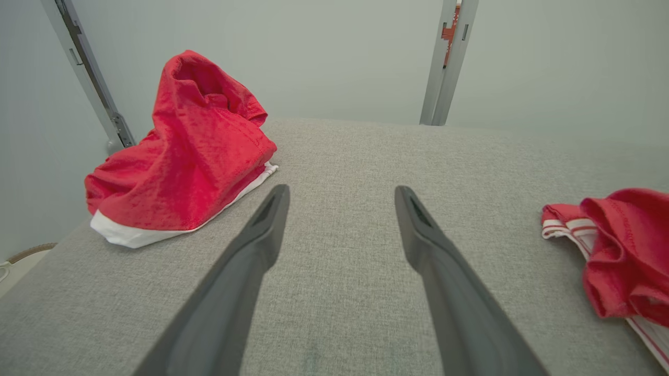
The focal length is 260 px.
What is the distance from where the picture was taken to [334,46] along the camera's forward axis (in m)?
0.654

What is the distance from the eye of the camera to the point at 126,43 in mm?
691

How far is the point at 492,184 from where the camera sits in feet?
0.926

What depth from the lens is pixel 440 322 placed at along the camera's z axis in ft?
0.215

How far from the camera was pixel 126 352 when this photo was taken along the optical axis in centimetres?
15.9

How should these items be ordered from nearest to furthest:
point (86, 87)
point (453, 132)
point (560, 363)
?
point (560, 363) → point (453, 132) → point (86, 87)

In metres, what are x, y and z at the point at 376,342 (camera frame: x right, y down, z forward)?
(0.027, 0.105, 0.162)

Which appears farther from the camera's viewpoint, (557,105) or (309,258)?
(557,105)

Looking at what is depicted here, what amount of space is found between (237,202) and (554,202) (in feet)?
1.082

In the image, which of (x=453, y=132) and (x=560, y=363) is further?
(x=453, y=132)

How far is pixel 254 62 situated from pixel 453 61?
1.733 feet

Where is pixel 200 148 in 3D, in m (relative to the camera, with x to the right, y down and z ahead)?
(-0.123, -0.030, 0.234)

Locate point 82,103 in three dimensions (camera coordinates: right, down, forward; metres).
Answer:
(-0.574, -0.175, 0.556)

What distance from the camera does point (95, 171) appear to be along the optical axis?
0.820ft

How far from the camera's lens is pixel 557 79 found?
639mm

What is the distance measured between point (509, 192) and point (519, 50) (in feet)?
1.805

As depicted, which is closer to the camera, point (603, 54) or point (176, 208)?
point (176, 208)

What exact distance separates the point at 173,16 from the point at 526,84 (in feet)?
3.091

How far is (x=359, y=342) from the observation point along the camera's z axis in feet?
0.534

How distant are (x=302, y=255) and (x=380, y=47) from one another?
0.608 meters

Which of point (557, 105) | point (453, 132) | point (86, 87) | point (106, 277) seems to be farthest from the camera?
point (557, 105)

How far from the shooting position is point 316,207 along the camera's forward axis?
0.256m

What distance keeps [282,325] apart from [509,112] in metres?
0.802
